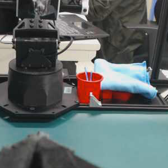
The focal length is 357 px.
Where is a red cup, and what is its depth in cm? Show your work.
Position in the image: (89, 87)
Opposite edges: (77, 88), (100, 88)
Size in the image = 100 - 77 = 23 px
Physical size: about 4.9 cm
Distance = focal length * physical size / size in the image = 357 * 4.9 / 23 = 76.1 cm
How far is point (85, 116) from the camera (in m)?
0.716
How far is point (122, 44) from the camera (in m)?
1.920
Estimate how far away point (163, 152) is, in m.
0.613
